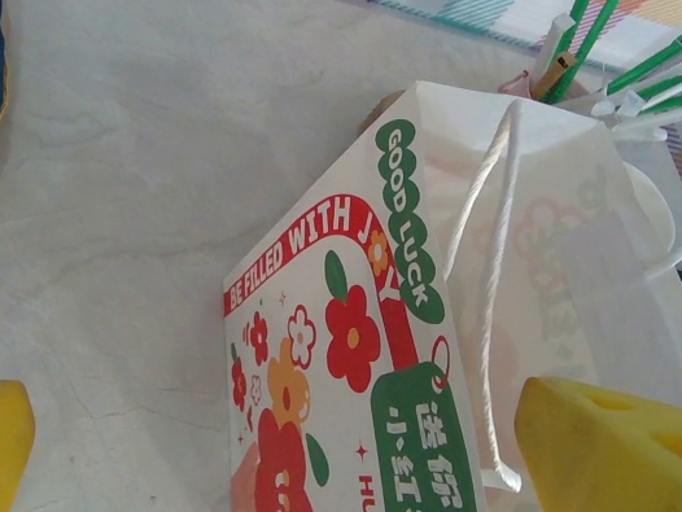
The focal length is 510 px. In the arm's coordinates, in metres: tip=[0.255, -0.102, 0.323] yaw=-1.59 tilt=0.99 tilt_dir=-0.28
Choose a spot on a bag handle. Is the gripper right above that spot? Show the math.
Bag handle: pixel (502, 477)
Going straight down, the gripper lands at: (107, 461)
Offset right in the picture ≈ 0.080 m
Offset up in the picture ≈ -0.012 m
Picture right, in the arm's axes = (cos(yaw), sin(yaw)) = (cos(-1.59), sin(-1.59)) = (-0.019, -1.000)
Picture up, in the arm's axes = (-sin(yaw), cos(yaw)) = (1.000, -0.019)
Move = offset right × picture right + offset up × picture up = 0.080 × (-0.019, -1.000) + (-0.012) × (1.000, -0.019) = (-0.014, -0.080) m
Goal = tip + move = (0.255, -0.102) + (-0.014, -0.080) = (0.241, -0.182) m
Length of the move = √((-0.014)² + (-0.080)²) = 0.081 m
Lined up (within 0.02 m)? 0.081 ≥ 0.02, so no
